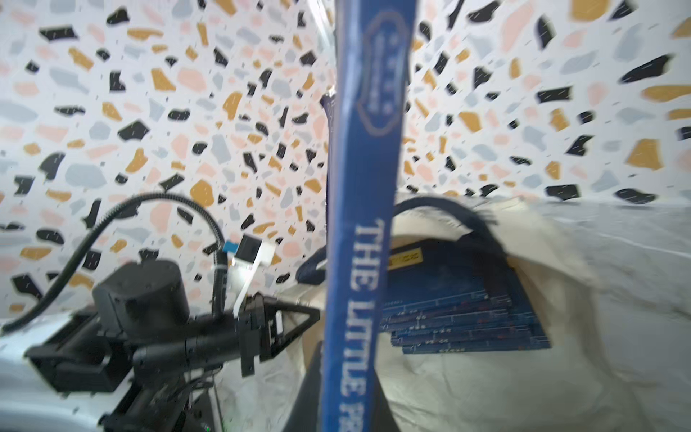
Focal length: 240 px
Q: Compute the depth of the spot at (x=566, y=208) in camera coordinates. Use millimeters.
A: From where the picture was taken, the spot at (x=566, y=208) is about 485 millimeters away.
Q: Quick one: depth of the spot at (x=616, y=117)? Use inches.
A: The distance between the lens and the spot at (x=616, y=117) is 16 inches.
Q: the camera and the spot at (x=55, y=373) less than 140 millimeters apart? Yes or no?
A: no
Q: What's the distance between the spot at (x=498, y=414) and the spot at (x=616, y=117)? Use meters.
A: Straight-line distance, the spot at (x=498, y=414) to the spot at (x=616, y=117): 0.49 meters.
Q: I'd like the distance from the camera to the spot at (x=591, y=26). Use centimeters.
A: The camera sees the spot at (x=591, y=26) at a depth of 38 centimeters.
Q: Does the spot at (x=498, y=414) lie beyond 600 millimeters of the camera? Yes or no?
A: no
